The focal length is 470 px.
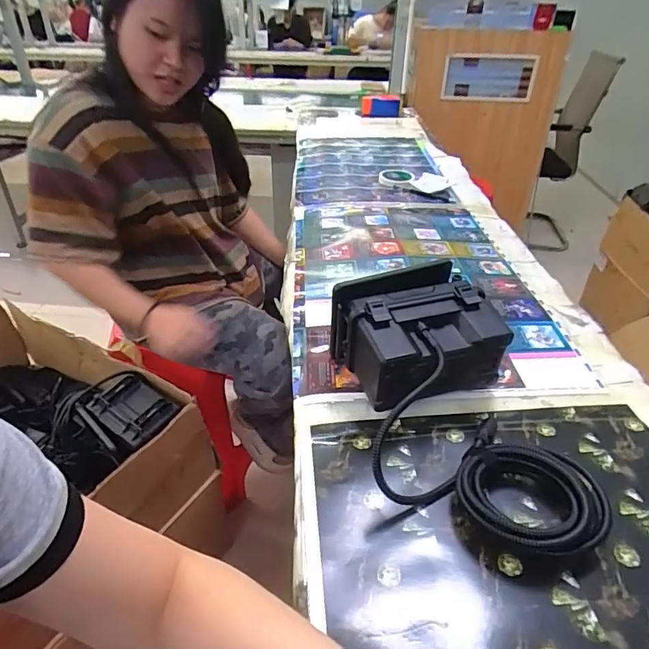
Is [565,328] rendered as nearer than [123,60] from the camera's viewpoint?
Yes

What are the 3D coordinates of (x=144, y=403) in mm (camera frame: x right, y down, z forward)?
(-336, 148, 880)

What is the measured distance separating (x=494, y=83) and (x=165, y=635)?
206.6 cm

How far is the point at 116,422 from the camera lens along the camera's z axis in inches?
33.16

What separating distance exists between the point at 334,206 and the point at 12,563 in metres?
0.884

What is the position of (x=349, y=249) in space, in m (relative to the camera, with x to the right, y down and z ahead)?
(0.045, -0.136, 0.856)

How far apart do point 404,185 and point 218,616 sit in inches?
38.80

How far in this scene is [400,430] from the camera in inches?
20.64

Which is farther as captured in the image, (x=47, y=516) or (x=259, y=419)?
(x=259, y=419)

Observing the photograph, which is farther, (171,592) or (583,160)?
(583,160)

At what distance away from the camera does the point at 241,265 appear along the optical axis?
3.571 feet

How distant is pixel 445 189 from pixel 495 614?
35.99 inches

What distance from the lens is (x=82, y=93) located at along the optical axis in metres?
0.865

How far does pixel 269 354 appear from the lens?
888 mm

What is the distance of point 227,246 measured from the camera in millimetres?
1054

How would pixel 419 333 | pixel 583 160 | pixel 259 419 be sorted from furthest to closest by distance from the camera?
pixel 583 160, pixel 259 419, pixel 419 333

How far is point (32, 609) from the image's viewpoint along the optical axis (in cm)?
28.0

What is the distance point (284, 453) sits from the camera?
109.7 centimetres

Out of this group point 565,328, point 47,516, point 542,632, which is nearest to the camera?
point 47,516

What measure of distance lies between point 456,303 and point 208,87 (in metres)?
0.786

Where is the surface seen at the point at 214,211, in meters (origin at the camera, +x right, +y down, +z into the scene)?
(-0.250, -0.256, 1.067)

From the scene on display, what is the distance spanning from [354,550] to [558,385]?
0.333 m

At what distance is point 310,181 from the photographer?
1165mm
